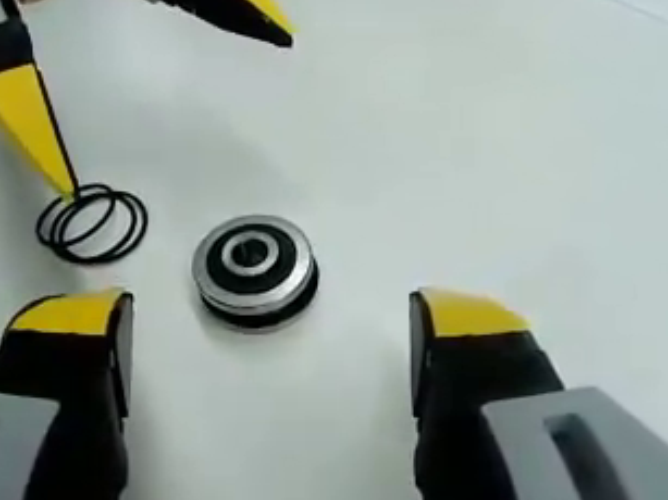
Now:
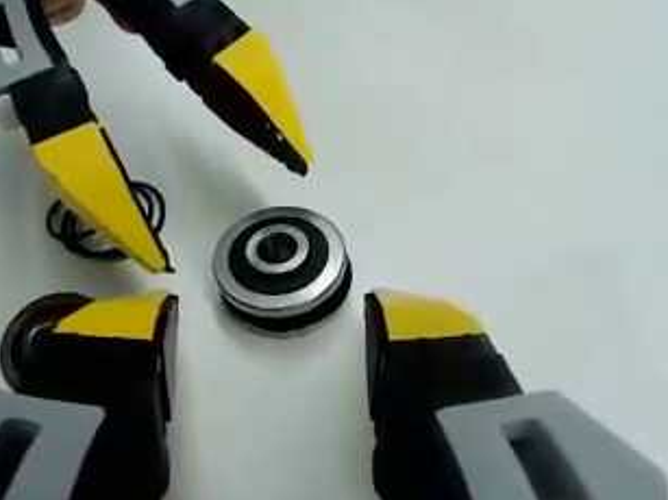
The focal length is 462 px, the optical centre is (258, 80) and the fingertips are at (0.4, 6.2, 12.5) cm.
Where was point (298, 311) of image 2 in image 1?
[268, 309]
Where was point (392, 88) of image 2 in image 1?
[362, 98]
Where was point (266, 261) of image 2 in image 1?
[240, 265]
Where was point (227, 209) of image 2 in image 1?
[206, 216]
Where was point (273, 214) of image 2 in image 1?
[247, 221]
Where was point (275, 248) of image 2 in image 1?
[248, 253]
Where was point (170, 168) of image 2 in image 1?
[154, 176]
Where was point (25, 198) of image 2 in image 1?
[16, 204]
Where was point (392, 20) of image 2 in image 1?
[364, 33]
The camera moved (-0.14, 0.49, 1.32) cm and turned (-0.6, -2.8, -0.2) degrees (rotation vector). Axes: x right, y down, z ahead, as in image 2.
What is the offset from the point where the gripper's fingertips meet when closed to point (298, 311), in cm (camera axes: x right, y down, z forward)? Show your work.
In image 1: (268, 309)
Lens distortion: too large to triangulate
Estimated depth ≈ 12.5 cm
Right of the camera ≈ 1.2 cm
Down from the camera ≈ 6.9 cm
Offset = (right, down, depth) − fingertips = (1.2, 6.9, 12.5) − (0.4, 6.2, 12.5) = (0.8, 0.7, 0.0) cm
Would the fingertips close on that exact spot? yes
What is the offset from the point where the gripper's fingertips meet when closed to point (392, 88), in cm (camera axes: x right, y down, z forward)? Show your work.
In image 1: (362, 98)
Lens distortion: small
With the camera's turn undone = (362, 98) rotated by (0.6, 2.8, 0.2) degrees = (386, 94)
Shift in x = 386 − 392 = -6 px, too small to triangulate
Estimated depth ≈ 24.1 cm
Right of the camera ≈ 7.2 cm
Down from the camera ≈ 0.4 cm
Offset = (right, down, depth) − fingertips = (7.2, 0.4, 24.1) − (0.4, 6.2, 12.5) = (6.8, -5.8, 11.6) cm
Would the fingertips close on that exact spot? no
